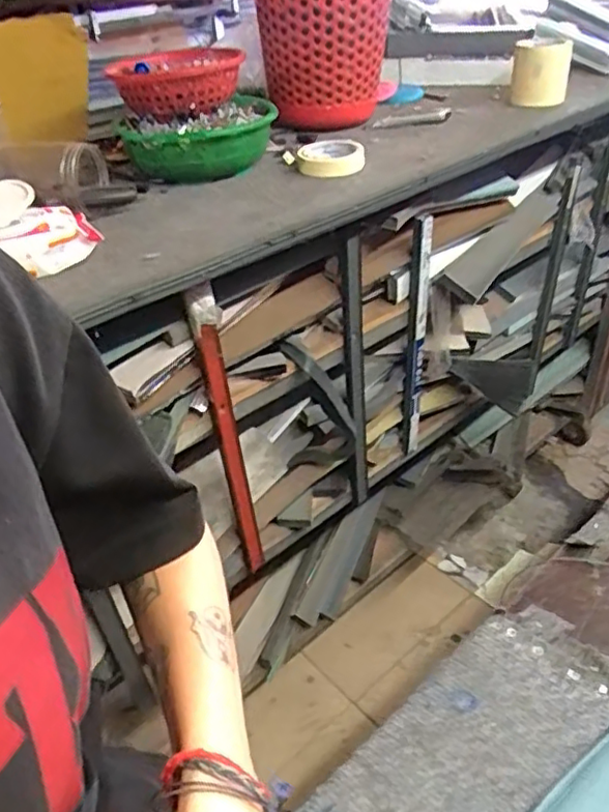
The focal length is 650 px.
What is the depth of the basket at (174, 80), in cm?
93.4
